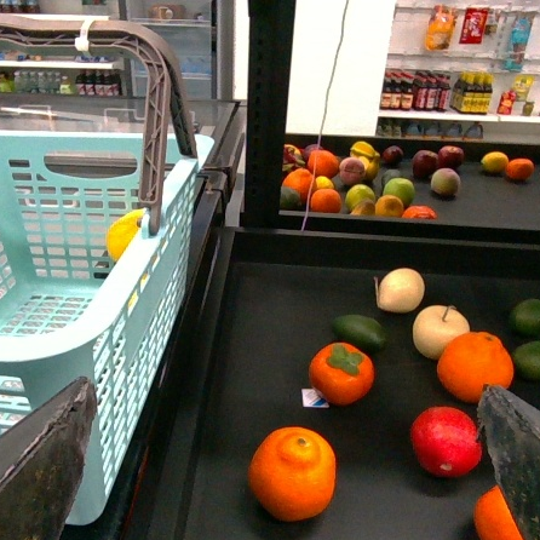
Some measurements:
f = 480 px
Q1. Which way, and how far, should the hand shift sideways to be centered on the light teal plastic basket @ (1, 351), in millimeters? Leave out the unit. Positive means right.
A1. -109

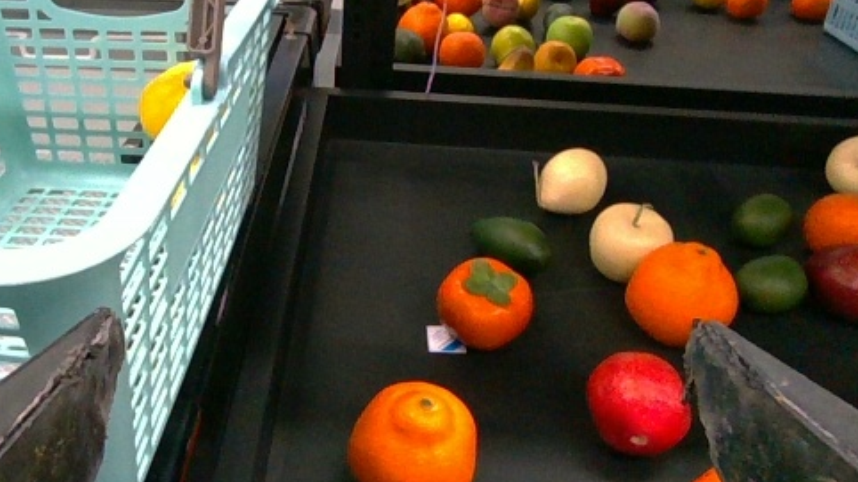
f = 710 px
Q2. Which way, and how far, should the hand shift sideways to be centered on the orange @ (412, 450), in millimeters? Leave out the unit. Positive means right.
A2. 39

